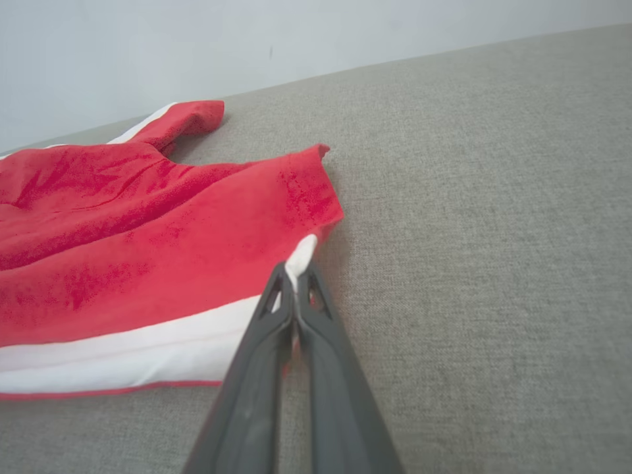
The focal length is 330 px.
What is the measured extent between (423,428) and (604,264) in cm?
9.9

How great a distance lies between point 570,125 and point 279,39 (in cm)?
44.2

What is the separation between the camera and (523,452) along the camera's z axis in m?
0.093

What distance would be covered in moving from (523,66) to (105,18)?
59.0 centimetres

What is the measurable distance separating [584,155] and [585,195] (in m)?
0.035

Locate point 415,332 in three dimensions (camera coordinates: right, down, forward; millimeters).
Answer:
(40, 38, 125)

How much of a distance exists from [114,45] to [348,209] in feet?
1.909

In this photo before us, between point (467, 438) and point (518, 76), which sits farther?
point (518, 76)

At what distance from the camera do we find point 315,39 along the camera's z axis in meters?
0.500

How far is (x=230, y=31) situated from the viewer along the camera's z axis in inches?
19.88

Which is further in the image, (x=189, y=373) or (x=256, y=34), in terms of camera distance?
(x=256, y=34)

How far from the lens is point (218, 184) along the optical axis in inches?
6.79

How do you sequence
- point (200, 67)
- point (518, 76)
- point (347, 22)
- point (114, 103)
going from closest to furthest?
point (518, 76) → point (347, 22) → point (200, 67) → point (114, 103)

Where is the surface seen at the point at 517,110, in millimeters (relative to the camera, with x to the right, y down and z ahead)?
(130, -81, 213)

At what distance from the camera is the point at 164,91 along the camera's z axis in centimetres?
57.5

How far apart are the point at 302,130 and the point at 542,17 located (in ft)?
1.434

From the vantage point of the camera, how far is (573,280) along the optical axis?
12.5 cm

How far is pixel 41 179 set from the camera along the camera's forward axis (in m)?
0.221

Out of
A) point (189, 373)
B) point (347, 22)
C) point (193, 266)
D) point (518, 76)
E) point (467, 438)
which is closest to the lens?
point (467, 438)

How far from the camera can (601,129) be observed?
0.184 meters

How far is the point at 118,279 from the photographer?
0.519 ft

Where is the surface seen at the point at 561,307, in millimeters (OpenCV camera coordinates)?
(93, 27, 119)
